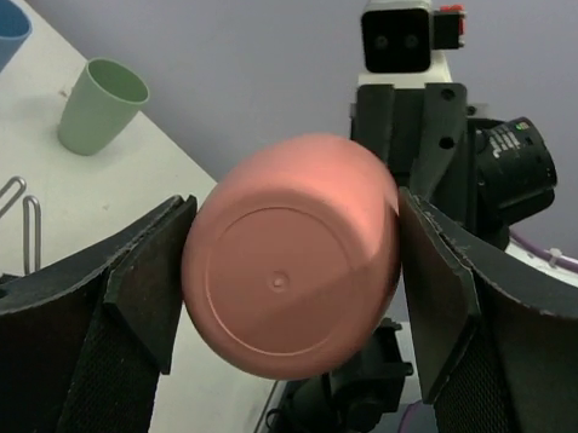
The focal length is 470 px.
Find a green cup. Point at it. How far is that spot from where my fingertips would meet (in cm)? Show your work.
Where the fingertips would meet: pixel (294, 231), depth ≈ 14.8 cm
Green cup: pixel (90, 110), depth ≈ 53.3 cm
Forward = object depth − fingertip depth = 53.3 − 14.8 = 38.5 cm
Right of the fingertips ≈ -25.3 cm
Down from the fingertips ≈ -7.3 cm
Straight-line distance = √(forward² + right² + down²) = √(38.5² + (-25.3)² + (-7.3)²) = 46.6 cm
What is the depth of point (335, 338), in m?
0.115
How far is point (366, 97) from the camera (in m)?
0.263
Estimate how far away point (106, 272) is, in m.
0.091
